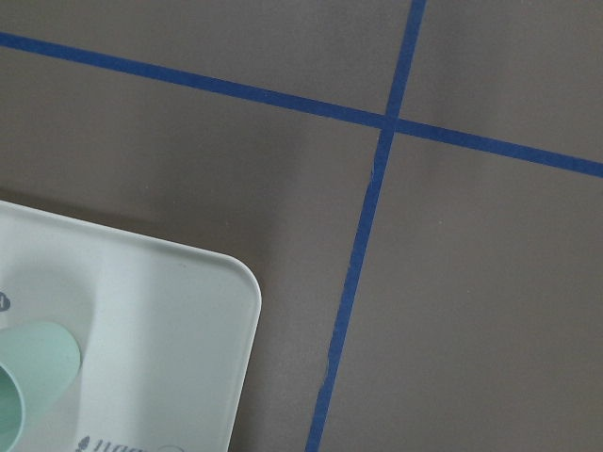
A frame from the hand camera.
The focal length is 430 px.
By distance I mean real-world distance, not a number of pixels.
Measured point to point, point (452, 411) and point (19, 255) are 34.9 centimeters apart.
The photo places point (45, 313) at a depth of 33.1 centimeters.
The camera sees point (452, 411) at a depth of 33.1 centimeters.
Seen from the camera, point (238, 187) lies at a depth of 32.3 centimeters.
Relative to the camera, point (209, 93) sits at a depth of 31.9 centimeters.
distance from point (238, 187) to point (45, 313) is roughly 17.6 centimeters
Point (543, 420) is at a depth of 33.0 centimeters.
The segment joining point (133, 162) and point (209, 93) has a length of 7.6 centimeters.
